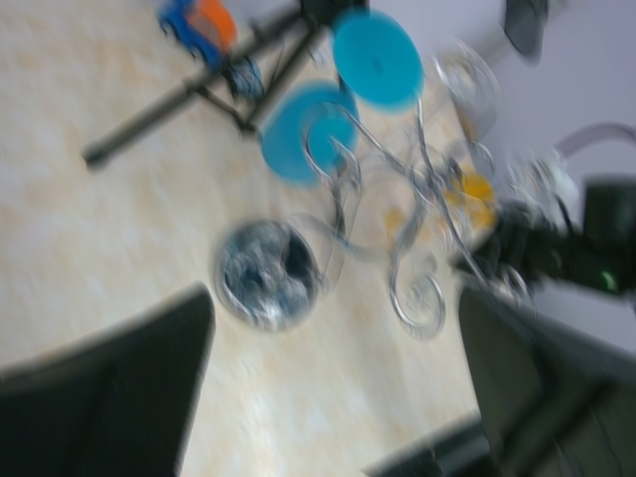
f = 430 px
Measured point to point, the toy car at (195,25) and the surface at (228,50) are 2.2 inches apart.
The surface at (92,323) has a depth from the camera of 18.5 inches.
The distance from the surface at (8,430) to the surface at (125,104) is 22.8 inches.
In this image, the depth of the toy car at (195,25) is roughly 23.5 inches.
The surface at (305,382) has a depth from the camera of 22.5 inches.
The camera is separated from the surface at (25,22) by 20.9 inches.
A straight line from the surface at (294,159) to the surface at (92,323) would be 11.1 inches long.
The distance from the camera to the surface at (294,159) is 15.9 inches.
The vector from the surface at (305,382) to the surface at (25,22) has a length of 22.2 inches.
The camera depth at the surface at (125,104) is 22.1 inches.
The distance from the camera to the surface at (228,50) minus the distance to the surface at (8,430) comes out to 22.8 inches.
